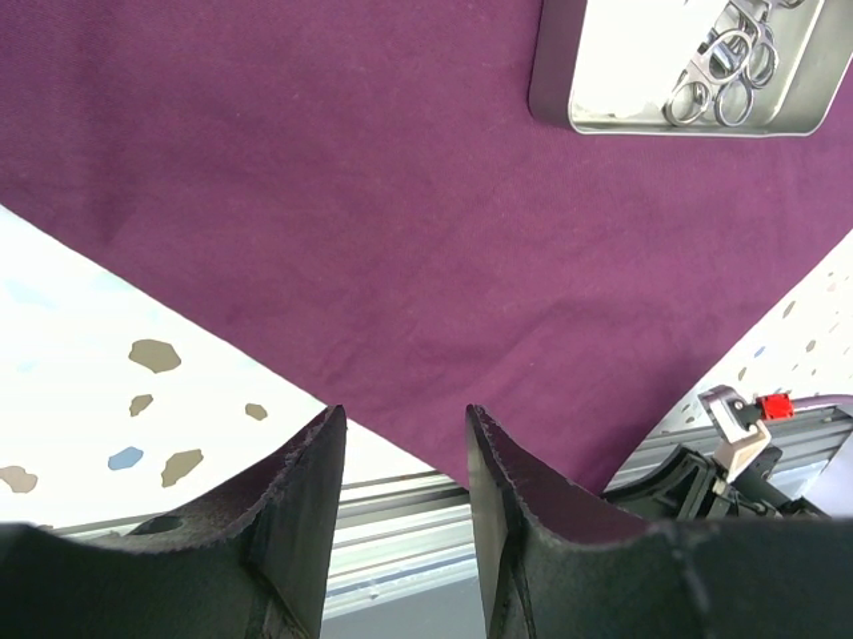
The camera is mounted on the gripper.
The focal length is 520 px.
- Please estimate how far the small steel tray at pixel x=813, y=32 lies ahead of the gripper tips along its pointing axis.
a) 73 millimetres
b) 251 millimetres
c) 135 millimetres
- b)
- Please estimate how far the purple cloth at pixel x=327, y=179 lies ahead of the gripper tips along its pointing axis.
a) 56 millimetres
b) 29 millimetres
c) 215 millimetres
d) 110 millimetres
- d)
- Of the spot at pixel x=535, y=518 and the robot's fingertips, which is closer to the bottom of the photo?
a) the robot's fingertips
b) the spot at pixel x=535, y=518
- b)
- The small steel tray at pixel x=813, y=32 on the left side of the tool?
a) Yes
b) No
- b)
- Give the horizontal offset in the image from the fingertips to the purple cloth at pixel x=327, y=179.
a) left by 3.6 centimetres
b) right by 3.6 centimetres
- a)
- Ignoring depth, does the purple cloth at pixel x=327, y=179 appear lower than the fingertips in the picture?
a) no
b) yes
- a)
